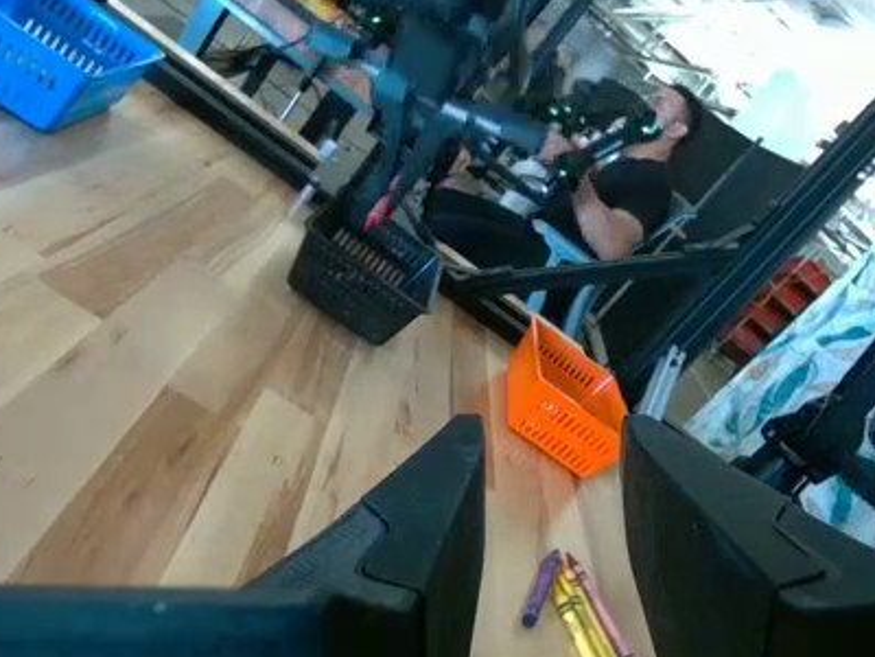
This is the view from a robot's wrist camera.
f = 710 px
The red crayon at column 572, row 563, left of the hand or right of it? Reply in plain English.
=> Relative to my fingers, the red crayon at column 572, row 563 is on my right.
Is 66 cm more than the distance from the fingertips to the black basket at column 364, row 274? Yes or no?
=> yes
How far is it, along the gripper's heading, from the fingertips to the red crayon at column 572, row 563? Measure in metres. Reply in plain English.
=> Measured along the approach axis, the fingertips are short of the red crayon at column 572, row 563 by 0.309 m.
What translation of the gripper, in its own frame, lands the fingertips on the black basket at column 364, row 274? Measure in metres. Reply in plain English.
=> The TCP reaches the black basket at column 364, row 274 after a tool-frame translation of 0.111 m left, 0.088 m down and 0.412 m forward.
